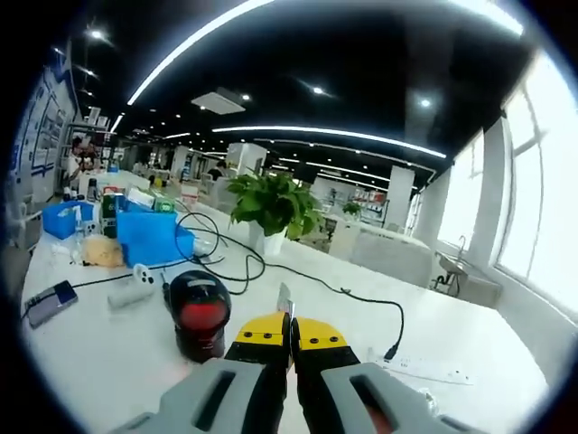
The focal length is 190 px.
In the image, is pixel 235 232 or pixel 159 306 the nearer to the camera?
pixel 159 306

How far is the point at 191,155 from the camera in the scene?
494.0cm

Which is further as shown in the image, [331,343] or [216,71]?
[216,71]

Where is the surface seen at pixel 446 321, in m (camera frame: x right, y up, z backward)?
(0.495, -0.331, -0.433)

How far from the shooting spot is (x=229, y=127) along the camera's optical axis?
477.0 centimetres

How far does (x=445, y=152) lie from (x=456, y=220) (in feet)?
5.122

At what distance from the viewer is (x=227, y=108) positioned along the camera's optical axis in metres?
3.336

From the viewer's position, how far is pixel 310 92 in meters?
2.700

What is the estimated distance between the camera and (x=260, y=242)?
712 mm

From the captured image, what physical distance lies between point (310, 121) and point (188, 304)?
14.177 ft

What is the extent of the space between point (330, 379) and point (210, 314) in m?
0.207

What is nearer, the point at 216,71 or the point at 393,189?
the point at 216,71

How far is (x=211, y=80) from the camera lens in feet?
8.219

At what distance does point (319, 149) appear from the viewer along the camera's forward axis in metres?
5.040

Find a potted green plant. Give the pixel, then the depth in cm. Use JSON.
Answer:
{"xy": [275, 206], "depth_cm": 62.4}

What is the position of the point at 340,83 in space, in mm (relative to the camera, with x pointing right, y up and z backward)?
(616, 2086, -2269)

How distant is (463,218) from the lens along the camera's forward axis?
2217 millimetres

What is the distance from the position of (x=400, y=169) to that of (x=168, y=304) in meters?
5.551
